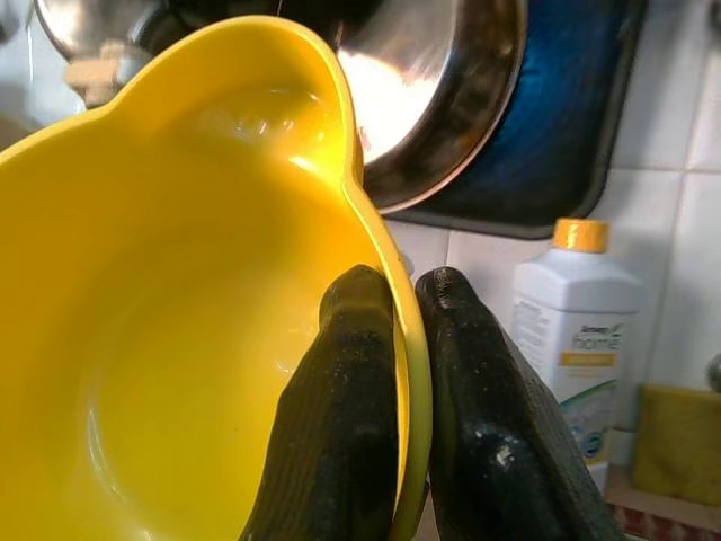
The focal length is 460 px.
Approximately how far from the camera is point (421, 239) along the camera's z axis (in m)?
0.472

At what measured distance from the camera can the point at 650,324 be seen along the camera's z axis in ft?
1.364

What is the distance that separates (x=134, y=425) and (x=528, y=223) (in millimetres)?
356

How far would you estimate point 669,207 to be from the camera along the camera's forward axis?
0.403 meters

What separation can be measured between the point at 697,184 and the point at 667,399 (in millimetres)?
191

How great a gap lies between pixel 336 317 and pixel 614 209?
425 mm

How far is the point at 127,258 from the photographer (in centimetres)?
14.5

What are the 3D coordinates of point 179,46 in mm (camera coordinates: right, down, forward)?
(-46, -55, 114)

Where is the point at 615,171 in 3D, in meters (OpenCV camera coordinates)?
(0.236, -0.084, 0.413)

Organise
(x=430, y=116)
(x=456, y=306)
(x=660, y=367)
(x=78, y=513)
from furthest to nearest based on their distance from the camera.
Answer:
(x=660, y=367) > (x=430, y=116) > (x=78, y=513) > (x=456, y=306)

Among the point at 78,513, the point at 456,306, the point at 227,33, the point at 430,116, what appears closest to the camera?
the point at 456,306

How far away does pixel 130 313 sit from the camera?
0.146m

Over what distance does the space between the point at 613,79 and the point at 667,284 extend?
0.623 feet

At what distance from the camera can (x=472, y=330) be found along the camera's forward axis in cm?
6.9

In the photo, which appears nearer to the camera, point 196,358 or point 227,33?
point 227,33

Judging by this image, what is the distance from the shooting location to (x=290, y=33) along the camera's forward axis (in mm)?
103

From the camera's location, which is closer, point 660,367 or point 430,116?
point 430,116

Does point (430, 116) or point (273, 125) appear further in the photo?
point (430, 116)

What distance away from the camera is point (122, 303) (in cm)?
14.6

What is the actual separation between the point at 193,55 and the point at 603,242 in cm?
33.7

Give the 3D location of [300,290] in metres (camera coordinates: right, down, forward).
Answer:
(-0.018, 0.008, 0.138)

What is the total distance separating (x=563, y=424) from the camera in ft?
0.200

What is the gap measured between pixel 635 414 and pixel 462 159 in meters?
0.279
